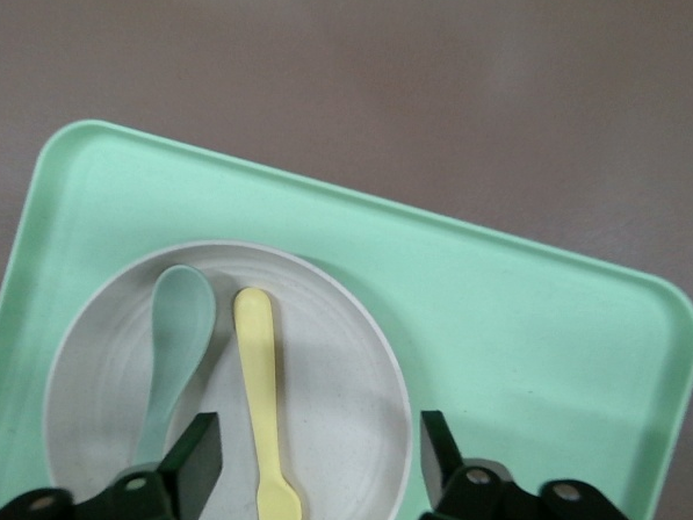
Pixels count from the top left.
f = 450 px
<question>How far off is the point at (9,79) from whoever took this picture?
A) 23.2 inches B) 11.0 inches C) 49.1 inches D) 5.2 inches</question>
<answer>B</answer>
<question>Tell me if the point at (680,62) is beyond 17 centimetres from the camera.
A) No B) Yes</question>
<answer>B</answer>
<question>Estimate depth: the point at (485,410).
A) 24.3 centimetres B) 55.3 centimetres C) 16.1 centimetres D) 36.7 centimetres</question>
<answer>A</answer>
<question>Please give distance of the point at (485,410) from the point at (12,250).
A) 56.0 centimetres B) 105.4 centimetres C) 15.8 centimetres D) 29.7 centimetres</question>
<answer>D</answer>
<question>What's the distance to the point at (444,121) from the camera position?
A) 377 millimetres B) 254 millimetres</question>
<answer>B</answer>
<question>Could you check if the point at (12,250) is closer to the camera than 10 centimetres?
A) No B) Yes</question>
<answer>A</answer>
